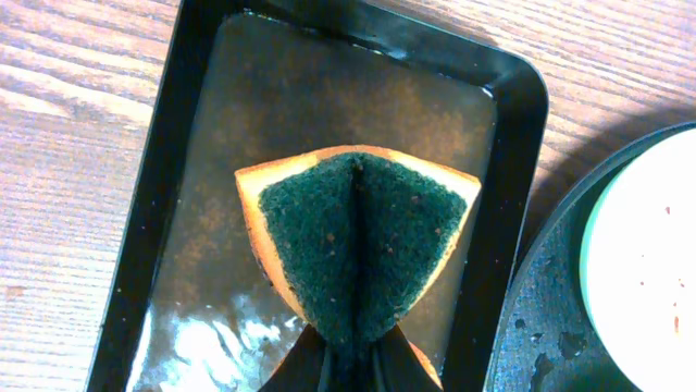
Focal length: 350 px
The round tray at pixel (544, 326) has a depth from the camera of 23.4 cm.
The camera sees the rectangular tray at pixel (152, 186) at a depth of 16.3 cm.
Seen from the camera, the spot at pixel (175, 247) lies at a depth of 18.9 cm.
